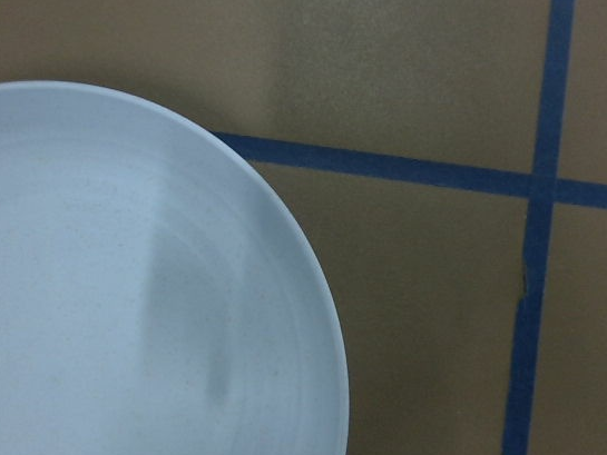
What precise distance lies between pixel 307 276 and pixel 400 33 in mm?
112

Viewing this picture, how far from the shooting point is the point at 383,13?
21.7cm

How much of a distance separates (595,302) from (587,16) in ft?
0.391

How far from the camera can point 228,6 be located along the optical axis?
21.9 cm

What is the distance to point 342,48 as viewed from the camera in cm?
21.7

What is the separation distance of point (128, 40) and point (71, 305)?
11.4cm

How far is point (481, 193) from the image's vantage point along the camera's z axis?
8.32 inches

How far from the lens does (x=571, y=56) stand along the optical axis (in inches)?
8.45

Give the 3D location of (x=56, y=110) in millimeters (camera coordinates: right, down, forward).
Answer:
(-93, -44, 192)

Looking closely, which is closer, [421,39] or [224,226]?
[224,226]

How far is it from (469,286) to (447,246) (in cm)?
1.8

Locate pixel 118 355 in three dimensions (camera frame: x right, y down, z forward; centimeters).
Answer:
(-7.3, 5.1, 20.4)

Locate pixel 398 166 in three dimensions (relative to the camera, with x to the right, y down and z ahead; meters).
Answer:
(0.039, -0.025, 0.213)

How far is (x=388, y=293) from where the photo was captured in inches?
8.26

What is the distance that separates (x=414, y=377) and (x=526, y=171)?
0.095m

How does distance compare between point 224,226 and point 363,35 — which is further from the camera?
point 363,35

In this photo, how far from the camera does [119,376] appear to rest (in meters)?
0.203

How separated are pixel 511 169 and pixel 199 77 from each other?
13.6 centimetres

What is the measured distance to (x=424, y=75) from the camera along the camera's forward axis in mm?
215

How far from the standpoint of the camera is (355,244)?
21.1 centimetres
